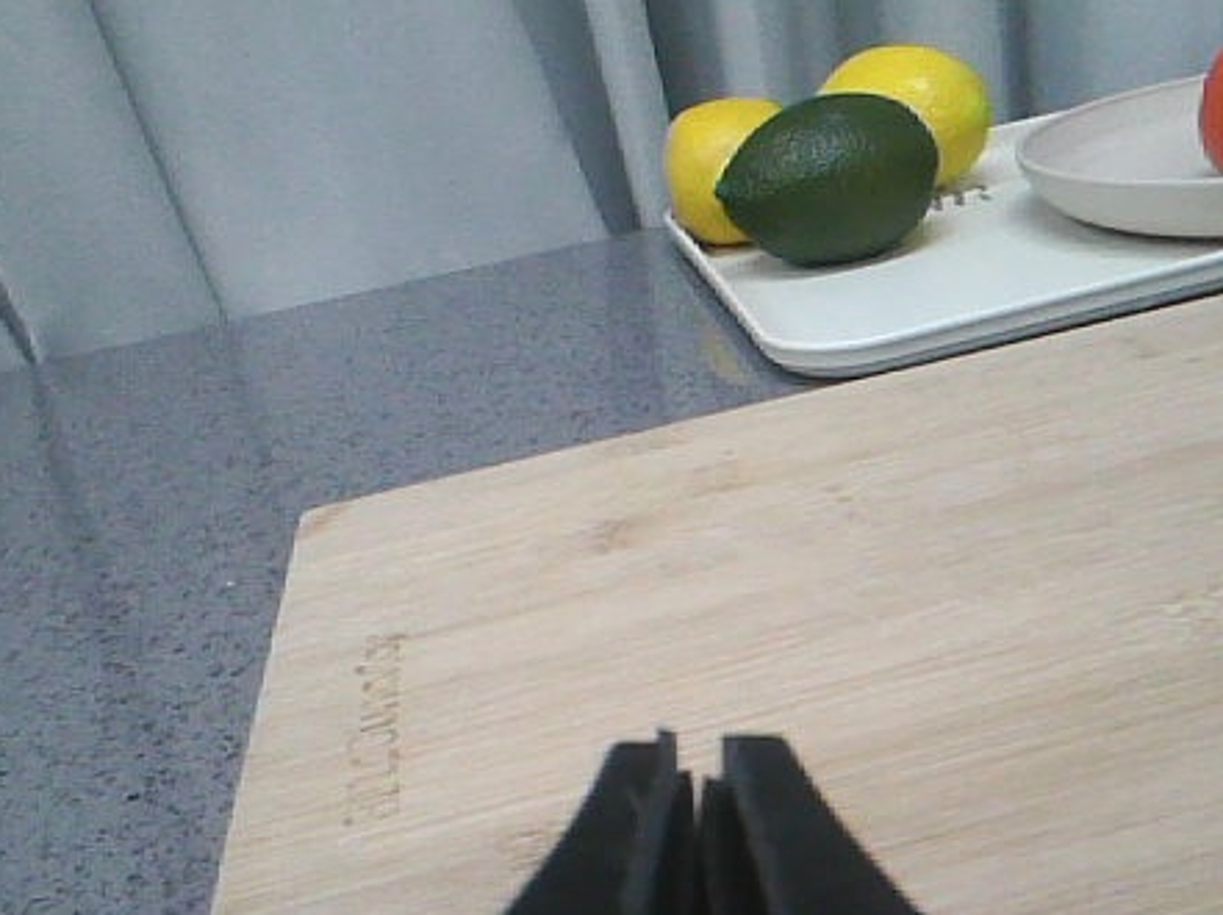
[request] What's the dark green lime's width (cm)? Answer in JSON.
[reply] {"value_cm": 7.4}
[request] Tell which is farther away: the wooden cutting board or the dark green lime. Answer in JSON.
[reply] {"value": "dark green lime"}
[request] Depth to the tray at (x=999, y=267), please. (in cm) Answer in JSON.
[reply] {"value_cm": 50.2}
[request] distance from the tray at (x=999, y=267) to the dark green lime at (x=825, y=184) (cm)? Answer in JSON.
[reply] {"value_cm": 7.2}
